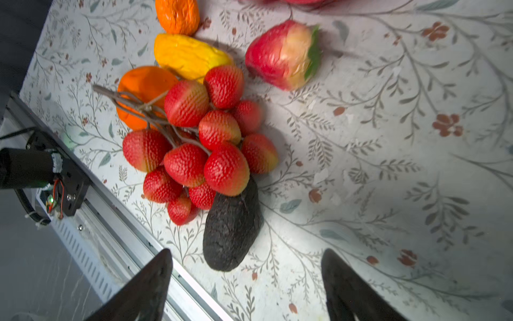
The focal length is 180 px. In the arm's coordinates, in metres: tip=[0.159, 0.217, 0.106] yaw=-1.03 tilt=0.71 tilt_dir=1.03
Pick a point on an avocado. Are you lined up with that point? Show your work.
Avocado: at (234, 222)
Where the gripper would land if it went straight down: (281, 222)
Error right in the image ≈ -0.031 m
Error up in the image ≈ 0.005 m
Image right, in the arm's axes = (cos(yaw), sin(yaw)) = (cos(-1.03), sin(-1.03)) = (0.515, -0.857)
Image up, in the arm's axes = (-sin(yaw), cos(yaw)) = (0.857, 0.515)
Move = error right * image right + error up * image up = -0.031 * (0.515, -0.857) + 0.005 * (0.857, 0.515) = (-0.012, 0.029) m
New position = tip + move = (0.159, 0.217) + (-0.012, 0.029) = (0.147, 0.246) m
Distance to move = sqrt((-0.012)^2 + 0.029^2) = 0.031 m
Lined up (within 0.02 m)? 0.031 >= 0.02, so no
